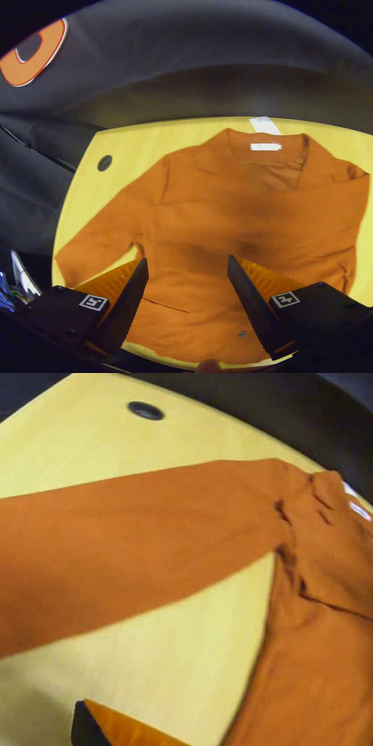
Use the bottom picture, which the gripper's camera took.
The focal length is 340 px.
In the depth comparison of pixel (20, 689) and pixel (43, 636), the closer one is pixel (20, 689).
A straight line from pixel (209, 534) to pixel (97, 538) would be 11.0 cm long.
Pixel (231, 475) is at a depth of 40.4 cm.
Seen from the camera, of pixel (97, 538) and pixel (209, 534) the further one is pixel (209, 534).
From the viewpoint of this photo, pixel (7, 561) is 20.8 cm away.
